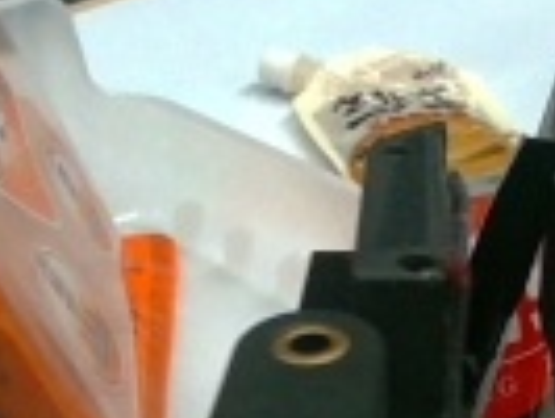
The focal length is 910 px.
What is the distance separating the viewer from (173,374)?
28.7cm

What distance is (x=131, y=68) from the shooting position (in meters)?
0.47

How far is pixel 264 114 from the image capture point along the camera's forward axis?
0.42 metres

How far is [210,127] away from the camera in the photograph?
0.31m

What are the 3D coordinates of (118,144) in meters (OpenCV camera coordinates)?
(-0.054, -0.023, 0.331)

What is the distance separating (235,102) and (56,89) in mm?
134

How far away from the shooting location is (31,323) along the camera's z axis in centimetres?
18.5

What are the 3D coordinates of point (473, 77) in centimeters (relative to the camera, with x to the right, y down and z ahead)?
(9.5, -6.4, 42.8)

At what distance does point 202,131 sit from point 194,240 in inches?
1.70

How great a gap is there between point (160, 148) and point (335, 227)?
78 mm

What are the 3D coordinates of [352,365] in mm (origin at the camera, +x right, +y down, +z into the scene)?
(6, 12, 69)

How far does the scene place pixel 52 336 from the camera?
0.19 m

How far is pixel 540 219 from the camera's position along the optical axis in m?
0.10

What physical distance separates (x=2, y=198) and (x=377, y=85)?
253mm

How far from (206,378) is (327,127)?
148 millimetres

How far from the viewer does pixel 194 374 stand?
0.29m

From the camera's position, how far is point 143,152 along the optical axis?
33.1 centimetres
